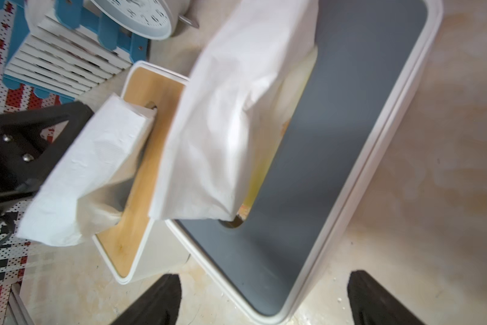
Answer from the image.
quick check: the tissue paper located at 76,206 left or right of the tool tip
Left
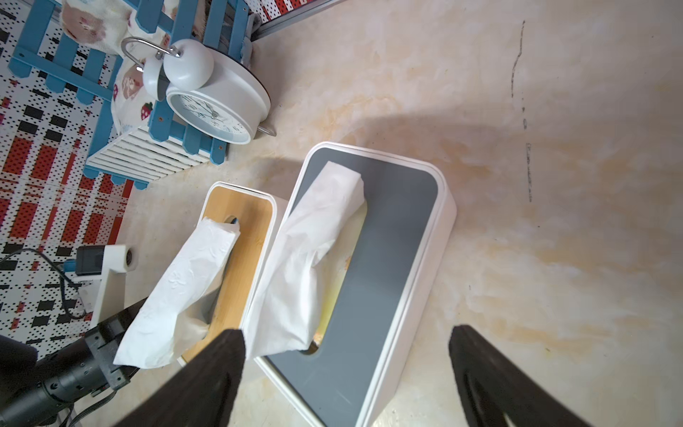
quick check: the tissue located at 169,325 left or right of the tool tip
Left
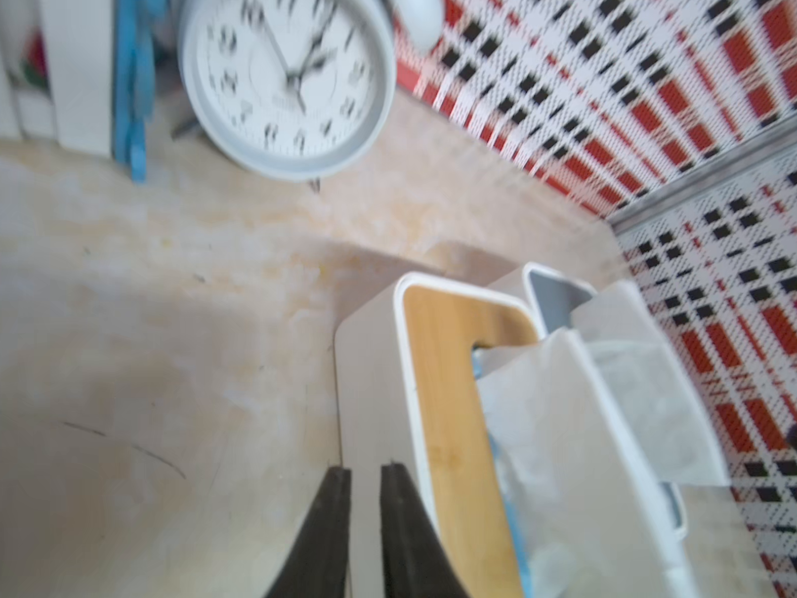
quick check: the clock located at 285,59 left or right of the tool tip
Left
